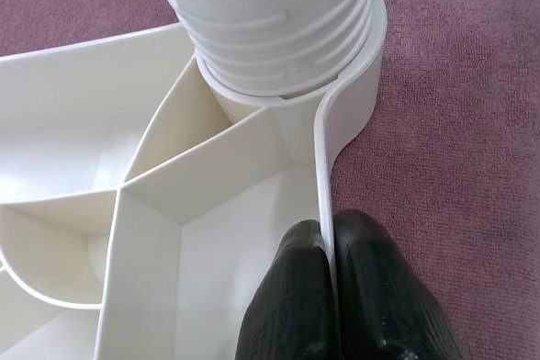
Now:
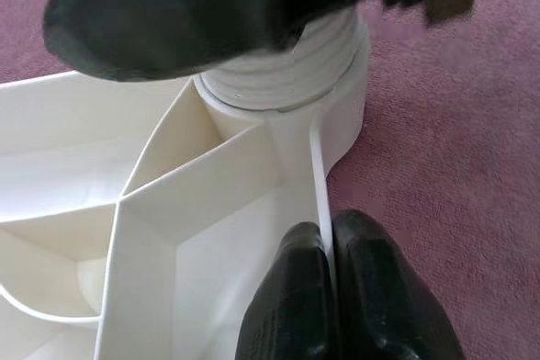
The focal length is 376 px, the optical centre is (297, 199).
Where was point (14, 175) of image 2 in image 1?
out of view
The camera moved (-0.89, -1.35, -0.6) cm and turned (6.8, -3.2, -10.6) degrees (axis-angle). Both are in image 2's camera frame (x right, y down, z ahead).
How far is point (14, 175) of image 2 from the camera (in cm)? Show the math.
Same point in image 1: out of view, so can't triangulate
Depth ≈ 20.0 cm
